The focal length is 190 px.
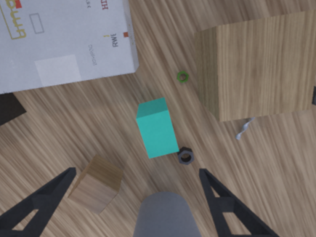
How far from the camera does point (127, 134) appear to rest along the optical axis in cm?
20.1

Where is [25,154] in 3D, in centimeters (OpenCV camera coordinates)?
(-14.6, 3.9, 20.4)

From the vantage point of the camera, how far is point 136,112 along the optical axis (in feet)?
0.632

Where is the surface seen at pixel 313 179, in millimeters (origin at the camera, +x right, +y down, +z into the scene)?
(176, 70, 229)

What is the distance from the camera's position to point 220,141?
20.8 centimetres

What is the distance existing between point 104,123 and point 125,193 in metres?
0.091

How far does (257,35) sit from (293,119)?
126mm

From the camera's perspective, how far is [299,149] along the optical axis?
8.43 inches

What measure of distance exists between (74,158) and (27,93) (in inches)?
3.18

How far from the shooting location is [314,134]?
0.684 ft

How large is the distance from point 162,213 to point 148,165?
0.049 m

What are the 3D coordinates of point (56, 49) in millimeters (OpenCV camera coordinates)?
(-65, -44, 121)

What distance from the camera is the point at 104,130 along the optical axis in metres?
0.198

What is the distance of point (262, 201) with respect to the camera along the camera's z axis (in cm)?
23.8

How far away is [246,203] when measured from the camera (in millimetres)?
238

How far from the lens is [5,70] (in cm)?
12.4
